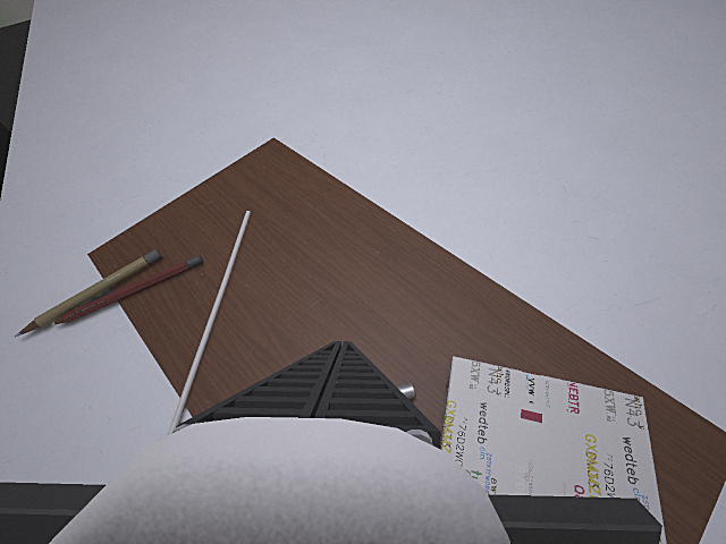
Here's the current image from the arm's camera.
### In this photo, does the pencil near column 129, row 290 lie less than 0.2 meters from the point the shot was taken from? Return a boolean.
false

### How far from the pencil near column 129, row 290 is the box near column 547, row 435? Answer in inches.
About 14 inches, straight-line.

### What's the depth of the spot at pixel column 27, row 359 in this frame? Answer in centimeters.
It's about 30 centimeters away.

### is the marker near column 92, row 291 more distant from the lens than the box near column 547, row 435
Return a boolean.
true

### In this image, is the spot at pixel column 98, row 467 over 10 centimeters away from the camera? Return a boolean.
true

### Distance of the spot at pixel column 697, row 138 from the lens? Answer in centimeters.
Depth: 37 centimeters.

